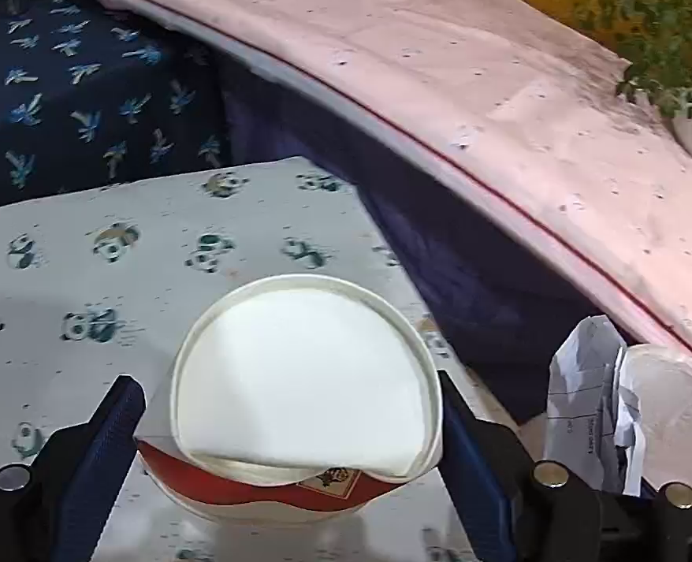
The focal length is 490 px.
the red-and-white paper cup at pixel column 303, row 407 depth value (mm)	81
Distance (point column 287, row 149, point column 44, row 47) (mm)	402
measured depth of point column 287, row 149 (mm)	716
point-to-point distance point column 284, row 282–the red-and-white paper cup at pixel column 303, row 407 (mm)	24
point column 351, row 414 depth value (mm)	82
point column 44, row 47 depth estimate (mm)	530
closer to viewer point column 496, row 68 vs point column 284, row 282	point column 284, row 282
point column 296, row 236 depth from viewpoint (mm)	351
